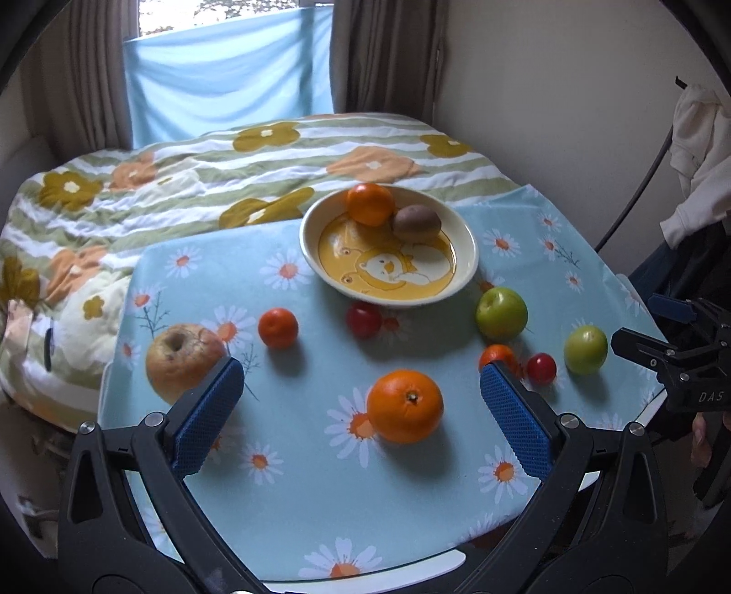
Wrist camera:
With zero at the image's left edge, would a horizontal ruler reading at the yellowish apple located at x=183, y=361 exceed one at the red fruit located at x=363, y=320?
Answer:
No
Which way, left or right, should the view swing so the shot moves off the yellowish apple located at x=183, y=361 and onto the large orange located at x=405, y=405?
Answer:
Right
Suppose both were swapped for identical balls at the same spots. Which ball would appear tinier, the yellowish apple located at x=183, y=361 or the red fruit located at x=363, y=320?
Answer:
The red fruit
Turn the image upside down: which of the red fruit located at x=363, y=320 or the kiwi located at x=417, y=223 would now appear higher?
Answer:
The red fruit
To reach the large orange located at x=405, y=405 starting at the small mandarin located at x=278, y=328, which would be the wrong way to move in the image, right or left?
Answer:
Left
